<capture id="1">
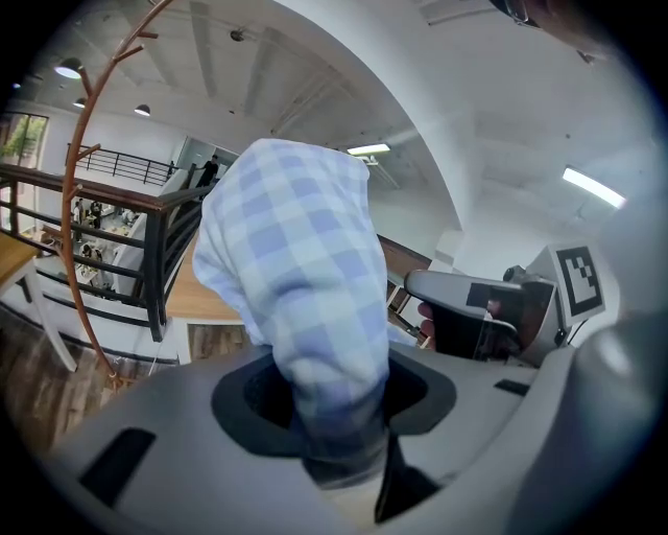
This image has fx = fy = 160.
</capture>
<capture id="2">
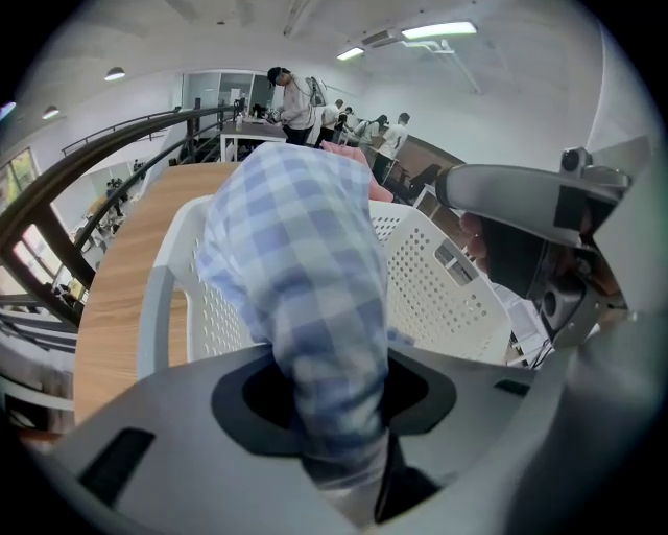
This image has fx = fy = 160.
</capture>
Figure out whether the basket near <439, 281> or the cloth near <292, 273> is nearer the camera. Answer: cloth
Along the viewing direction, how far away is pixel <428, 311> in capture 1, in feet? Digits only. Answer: 0.5
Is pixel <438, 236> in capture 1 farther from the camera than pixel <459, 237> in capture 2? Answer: Yes.
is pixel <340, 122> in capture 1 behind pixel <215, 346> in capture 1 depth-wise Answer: Yes.
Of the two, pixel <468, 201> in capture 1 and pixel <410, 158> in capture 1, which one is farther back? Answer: pixel <410, 158> in capture 1
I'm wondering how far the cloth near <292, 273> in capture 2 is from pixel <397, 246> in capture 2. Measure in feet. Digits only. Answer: 0.9
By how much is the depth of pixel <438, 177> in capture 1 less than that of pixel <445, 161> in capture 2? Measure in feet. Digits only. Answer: 3.0
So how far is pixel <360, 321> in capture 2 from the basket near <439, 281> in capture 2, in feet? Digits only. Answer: 0.8
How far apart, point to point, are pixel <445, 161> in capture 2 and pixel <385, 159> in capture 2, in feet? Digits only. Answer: 3.9
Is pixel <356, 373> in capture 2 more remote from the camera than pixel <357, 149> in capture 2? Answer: No.
